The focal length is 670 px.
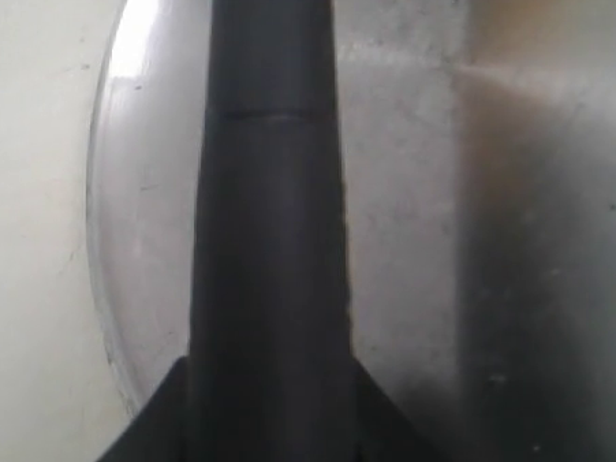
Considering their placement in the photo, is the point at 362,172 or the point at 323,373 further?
the point at 362,172

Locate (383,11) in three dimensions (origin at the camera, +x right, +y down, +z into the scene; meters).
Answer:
(0.016, -0.046, 0.143)

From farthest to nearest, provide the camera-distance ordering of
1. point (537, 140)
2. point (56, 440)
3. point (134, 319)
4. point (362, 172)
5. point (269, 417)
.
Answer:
point (56, 440), point (134, 319), point (362, 172), point (537, 140), point (269, 417)

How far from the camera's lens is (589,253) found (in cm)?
10.8

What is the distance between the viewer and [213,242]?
85 millimetres

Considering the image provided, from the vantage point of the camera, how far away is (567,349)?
10.7cm

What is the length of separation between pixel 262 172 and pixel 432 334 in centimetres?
5.3

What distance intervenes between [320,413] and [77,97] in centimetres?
18.0

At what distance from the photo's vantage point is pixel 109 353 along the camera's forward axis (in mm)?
173

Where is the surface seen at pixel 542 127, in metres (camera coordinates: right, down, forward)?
(0.040, -0.018, 0.118)

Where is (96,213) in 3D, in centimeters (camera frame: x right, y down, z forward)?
(-5.7, -0.5, 17.9)

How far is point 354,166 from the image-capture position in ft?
0.46

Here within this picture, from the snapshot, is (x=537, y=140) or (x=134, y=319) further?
(x=134, y=319)

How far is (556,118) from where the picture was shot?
117mm

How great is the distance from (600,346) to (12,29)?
0.833 ft

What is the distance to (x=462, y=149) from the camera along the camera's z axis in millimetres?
126

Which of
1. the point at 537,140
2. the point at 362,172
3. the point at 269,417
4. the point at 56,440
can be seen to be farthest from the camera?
the point at 56,440

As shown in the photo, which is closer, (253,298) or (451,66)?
(253,298)

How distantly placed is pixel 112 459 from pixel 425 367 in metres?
0.06

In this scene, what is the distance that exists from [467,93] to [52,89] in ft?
0.55

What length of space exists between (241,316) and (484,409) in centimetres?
5.3

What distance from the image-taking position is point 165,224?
0.17 meters

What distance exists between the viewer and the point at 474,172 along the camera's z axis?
0.406ft
